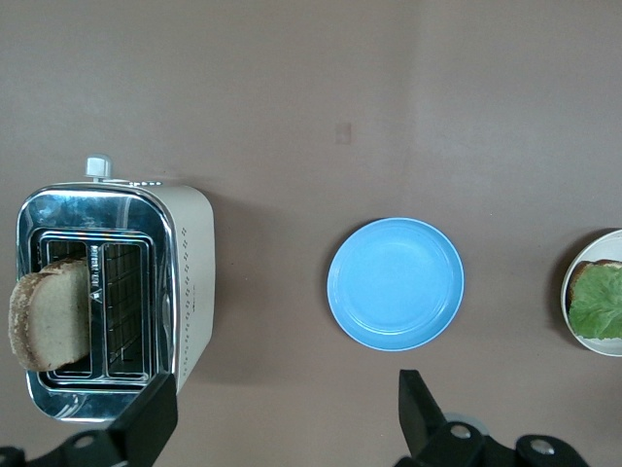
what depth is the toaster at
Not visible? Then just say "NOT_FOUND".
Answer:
41.2 cm
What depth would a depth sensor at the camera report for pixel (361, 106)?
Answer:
52.3 cm
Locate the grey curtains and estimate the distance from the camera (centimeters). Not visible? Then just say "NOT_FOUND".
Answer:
NOT_FOUND
